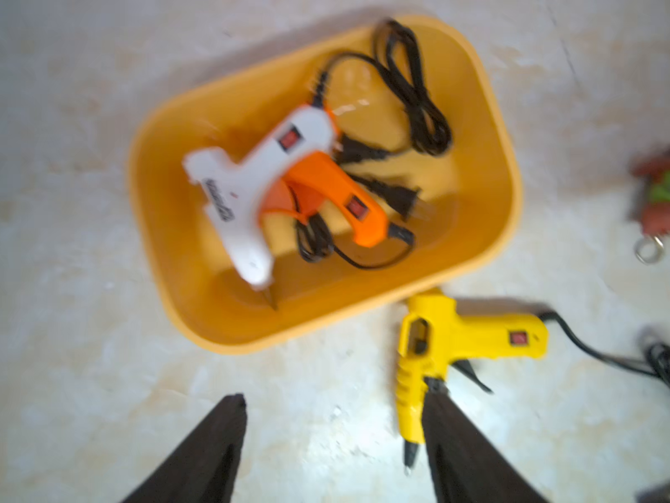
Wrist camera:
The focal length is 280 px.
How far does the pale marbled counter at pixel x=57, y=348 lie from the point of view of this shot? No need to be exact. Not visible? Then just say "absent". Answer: 24 centimetres
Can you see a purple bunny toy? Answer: No
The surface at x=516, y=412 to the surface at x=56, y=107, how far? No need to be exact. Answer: 47 centimetres
